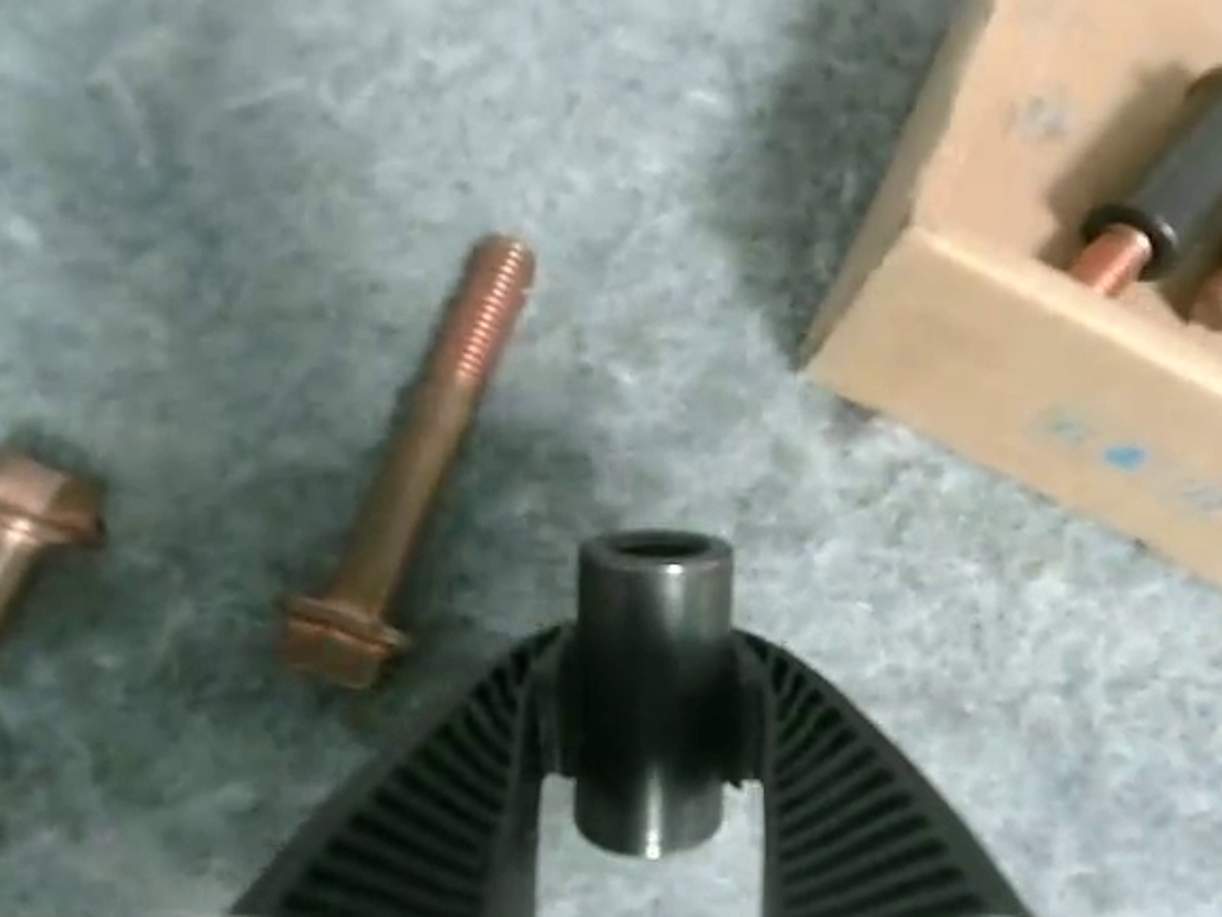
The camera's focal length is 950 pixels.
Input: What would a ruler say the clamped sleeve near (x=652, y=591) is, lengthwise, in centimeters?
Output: 3.8 cm, roughly.
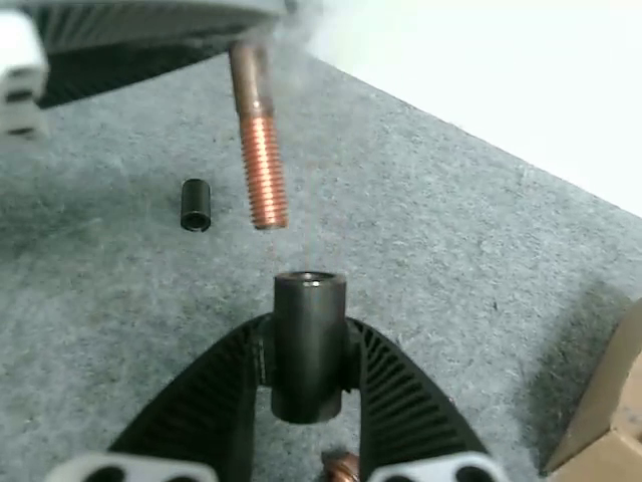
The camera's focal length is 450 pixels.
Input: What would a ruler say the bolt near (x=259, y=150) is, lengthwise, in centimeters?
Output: 4.6 cm, roughly.
